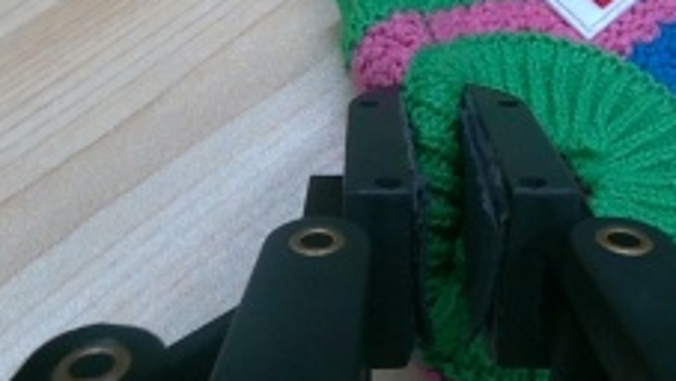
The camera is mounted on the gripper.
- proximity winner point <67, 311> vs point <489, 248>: point <489, 248>
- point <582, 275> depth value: 0.066 meters
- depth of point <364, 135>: 0.089 meters
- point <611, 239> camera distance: 0.070 meters
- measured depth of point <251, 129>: 0.121 meters
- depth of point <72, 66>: 0.127 meters
